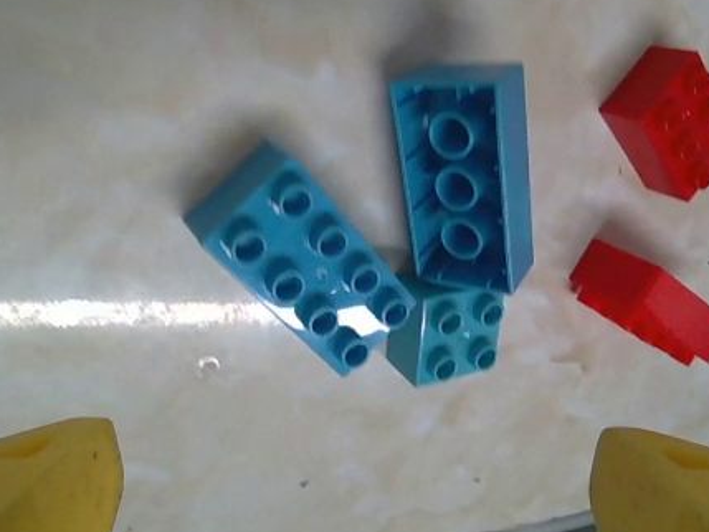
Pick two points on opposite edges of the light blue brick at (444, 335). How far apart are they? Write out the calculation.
Physical size ~ 3.0 cm
Edge pixels: (436, 382), (452, 290)
Size in pixels = sqrt((452 - 436)**2 + (382 - 290)**2) = 93 px
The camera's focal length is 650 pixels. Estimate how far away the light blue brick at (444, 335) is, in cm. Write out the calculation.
Distance from the camera = focal length * physical size / size in pixels = 650 * 3.0 / 93 = 21.0 cm
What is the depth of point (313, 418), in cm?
21.5
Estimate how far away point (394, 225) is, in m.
0.206
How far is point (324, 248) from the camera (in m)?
0.173
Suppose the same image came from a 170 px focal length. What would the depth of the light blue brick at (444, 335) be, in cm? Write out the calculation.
Distance from the camera = focal length * physical size / size in pixels = 170 * 3.0 / 93 = 5.5 cm
